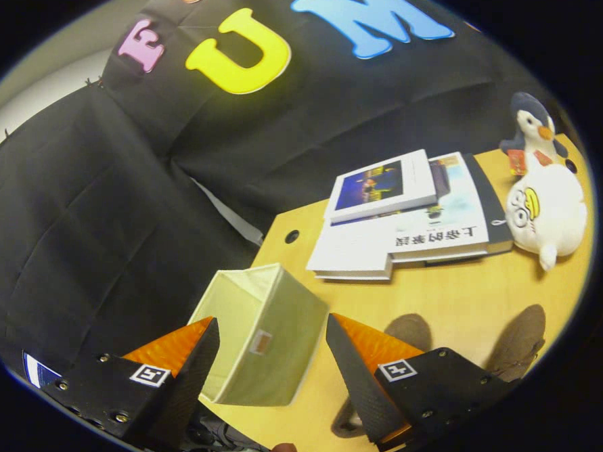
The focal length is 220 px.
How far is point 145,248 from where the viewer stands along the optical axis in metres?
0.739

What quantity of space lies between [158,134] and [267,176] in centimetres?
60.1

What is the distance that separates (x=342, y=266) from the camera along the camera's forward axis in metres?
0.368

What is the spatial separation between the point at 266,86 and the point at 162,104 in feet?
1.628

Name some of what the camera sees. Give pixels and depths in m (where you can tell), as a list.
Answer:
- smaller book (382, 186): 0.416 m
- box (265, 335): 0.252 m
- penguin toy (532, 132)
- table (440, 298): 0.277 m
- white plush toy (549, 213)

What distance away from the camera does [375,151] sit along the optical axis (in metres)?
0.567

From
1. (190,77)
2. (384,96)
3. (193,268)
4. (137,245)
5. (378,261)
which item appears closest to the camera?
(378,261)

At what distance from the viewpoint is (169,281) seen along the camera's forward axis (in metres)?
0.781

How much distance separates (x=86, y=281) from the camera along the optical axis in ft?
1.672

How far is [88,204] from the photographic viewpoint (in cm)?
57.5

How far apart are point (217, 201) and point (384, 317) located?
1007 millimetres

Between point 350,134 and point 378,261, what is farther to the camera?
point 350,134

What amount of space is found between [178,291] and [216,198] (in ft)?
1.847

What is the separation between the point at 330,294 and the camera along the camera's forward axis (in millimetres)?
421

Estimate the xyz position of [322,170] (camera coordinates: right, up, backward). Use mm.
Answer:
(70, 201, -690)

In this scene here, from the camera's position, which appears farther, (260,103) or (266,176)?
(266,176)

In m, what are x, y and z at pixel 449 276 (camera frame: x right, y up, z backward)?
(0.241, -0.088, -0.292)

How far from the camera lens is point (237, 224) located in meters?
1.147
